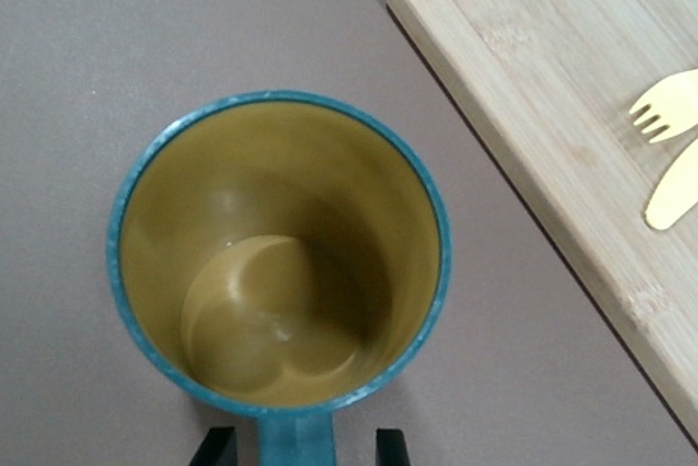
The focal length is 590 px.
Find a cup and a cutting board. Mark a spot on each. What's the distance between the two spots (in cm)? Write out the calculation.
Cup: pixel (281, 233), depth: about 23.4 cm
Cutting board: pixel (544, 26), depth: about 27.7 cm
Difference across the image: about 15.8 cm
Depth difference = 27.7 - 23.4 = 4.3 cm
Total distance = sqrt(difference across the image^2 + depth difference^2) = sqrt(15.8^2 + 4.3^2) = 16.4 cm
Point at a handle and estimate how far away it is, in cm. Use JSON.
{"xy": [297, 448], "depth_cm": 13.7}
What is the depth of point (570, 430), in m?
0.231
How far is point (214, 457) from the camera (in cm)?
14.2
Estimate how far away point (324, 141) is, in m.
0.170
